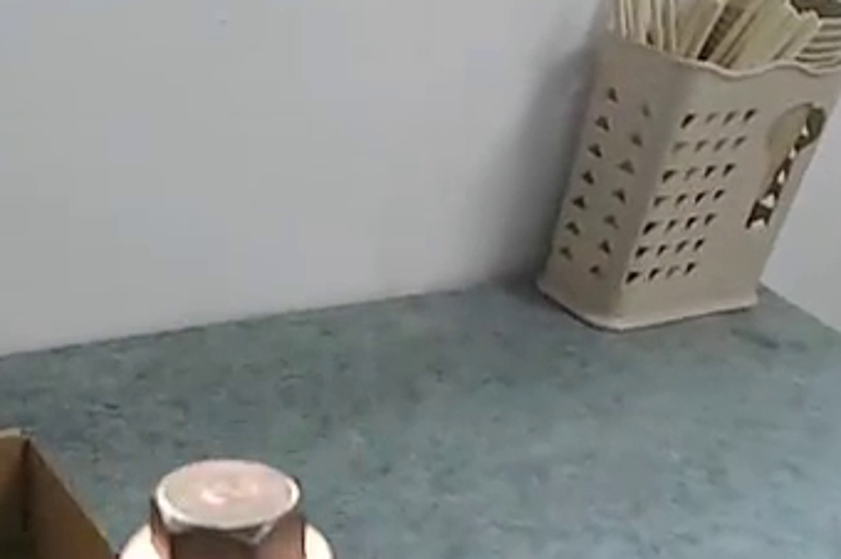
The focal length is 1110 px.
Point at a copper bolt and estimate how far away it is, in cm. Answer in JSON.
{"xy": [226, 557], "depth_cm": 10.3}
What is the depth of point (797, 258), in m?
0.824
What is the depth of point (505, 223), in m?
0.668
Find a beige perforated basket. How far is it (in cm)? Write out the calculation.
Pixel: (693, 157)
Endpoints: (656, 322), (721, 70)
Size in pixels = √((721 - 656)² + (322 - 70)²) = 260 px
Physical size ≈ 15.1 cm
Distance = focal length × physical size / size in pixels = 1110 × 15.1 / 260 = 64.5 cm
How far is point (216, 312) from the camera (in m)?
0.595
